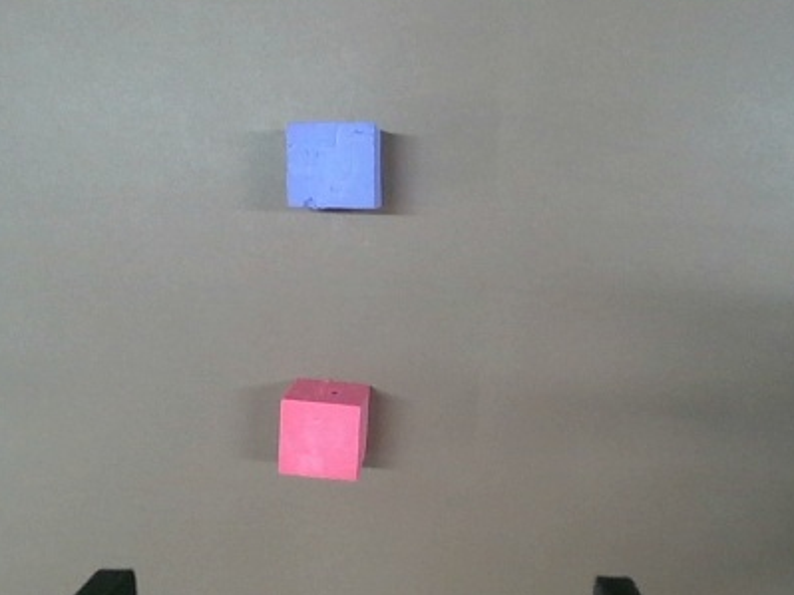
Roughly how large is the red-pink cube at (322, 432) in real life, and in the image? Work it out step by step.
True size ≈ 7.4 cm
Endpoints: (318, 476), (328, 381)
Apparent size = √((328 − 318)² + (476 − 381)²) = 96 px
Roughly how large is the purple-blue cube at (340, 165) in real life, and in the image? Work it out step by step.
True size ≈ 6.4 cm
Endpoints: (287, 165), (379, 165)
Apparent size = 379 − 287 = 92 px
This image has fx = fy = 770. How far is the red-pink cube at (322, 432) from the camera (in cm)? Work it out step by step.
Depth = focal length × true size ÷ apparent size = 770 × 7.4 ÷ 96 = 59.4 cm
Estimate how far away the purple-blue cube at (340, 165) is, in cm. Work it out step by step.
Depth = focal length × true size ÷ apparent size = 770 × 6.4 ÷ 92 = 53.6 cm
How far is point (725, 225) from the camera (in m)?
0.589
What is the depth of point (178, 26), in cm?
58.1
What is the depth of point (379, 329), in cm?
61.6
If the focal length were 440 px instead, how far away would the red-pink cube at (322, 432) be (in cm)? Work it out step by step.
Depth = focal length × true size ÷ apparent size = 440 × 7.4 ÷ 96 = 33.9 cm
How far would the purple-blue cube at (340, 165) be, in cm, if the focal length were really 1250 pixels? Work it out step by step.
Depth = focal length × true size ÷ apparent size = 1250 × 6.4 ÷ 92 = 87.0 cm
